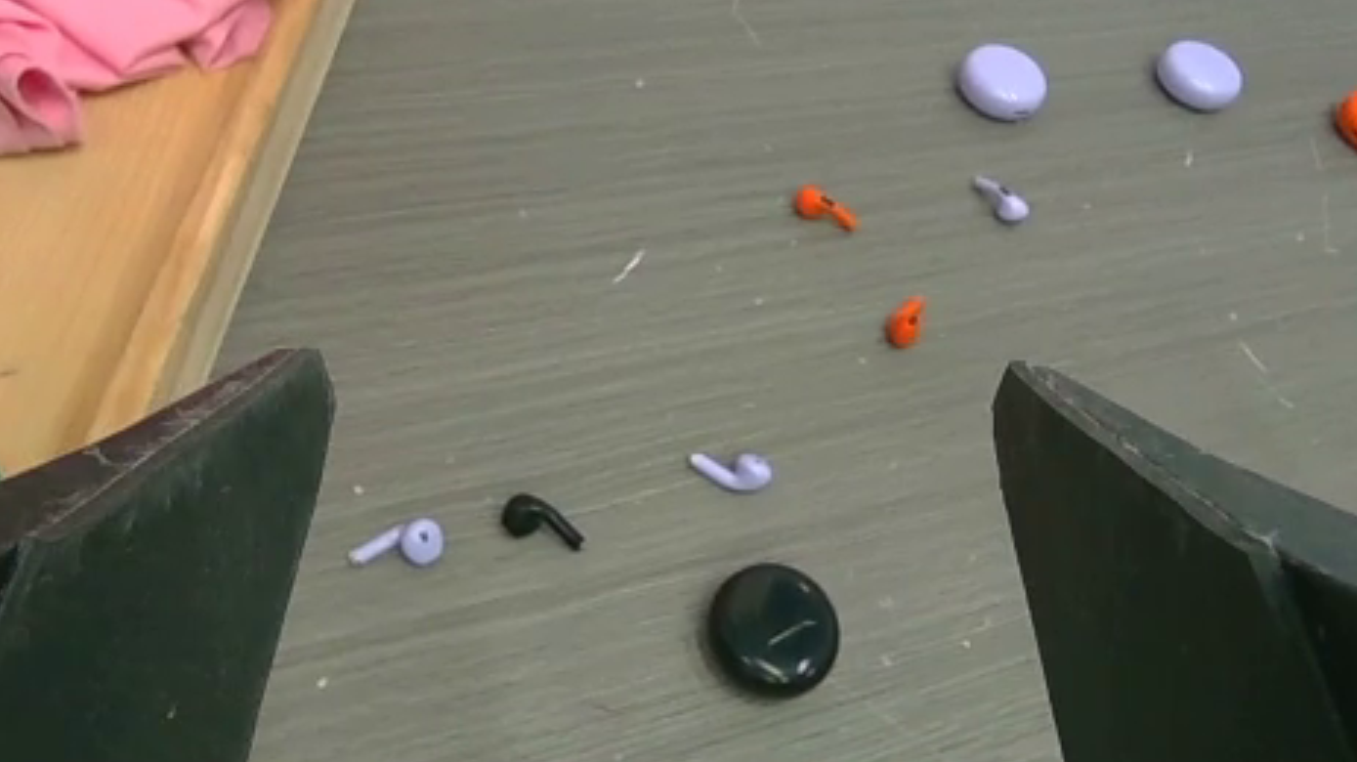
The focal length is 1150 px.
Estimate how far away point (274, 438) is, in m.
0.128
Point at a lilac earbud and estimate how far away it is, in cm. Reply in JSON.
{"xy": [423, 543], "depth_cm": 41.9}
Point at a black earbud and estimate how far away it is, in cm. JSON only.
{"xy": [529, 514], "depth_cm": 43.1}
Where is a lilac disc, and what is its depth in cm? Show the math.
Pixel: (1003, 83)
Endpoints: (959, 82), (1044, 82)
Span in the image = 1044 − 959 = 85 px
Actual span ≈ 4.7 cm
Distance = focal length × actual span ÷ span in the image = 1150 × 4.7 ÷ 85 = 63.6 cm
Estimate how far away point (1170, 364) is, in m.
0.550
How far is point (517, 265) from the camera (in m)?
0.515
